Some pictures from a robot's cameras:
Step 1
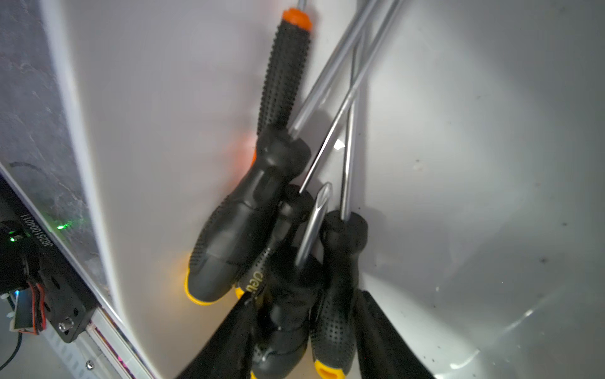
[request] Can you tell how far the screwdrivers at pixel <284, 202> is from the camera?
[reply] About 0.090 m
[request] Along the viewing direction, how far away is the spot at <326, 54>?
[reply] About 0.084 m
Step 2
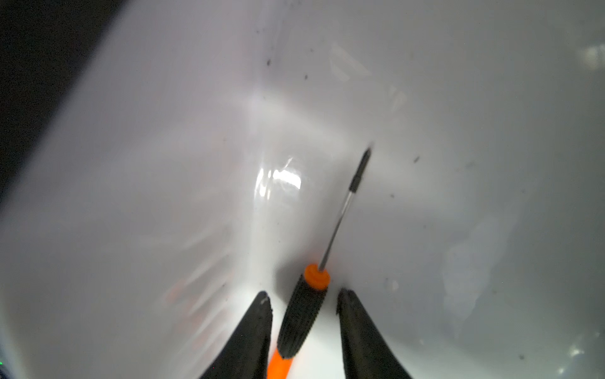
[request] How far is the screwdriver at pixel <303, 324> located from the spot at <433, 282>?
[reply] About 0.058 m
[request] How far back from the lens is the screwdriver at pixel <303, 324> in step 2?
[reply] About 0.096 m
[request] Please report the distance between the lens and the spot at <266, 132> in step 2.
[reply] About 0.081 m
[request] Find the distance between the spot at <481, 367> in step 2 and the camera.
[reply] About 0.092 m
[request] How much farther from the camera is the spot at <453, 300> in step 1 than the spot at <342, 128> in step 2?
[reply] 0.025 m
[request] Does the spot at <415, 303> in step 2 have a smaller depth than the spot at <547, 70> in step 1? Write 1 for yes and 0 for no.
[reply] 0
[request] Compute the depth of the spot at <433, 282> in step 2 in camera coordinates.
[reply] About 0.088 m
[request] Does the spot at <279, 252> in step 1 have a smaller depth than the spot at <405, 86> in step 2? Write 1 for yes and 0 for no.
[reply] 0
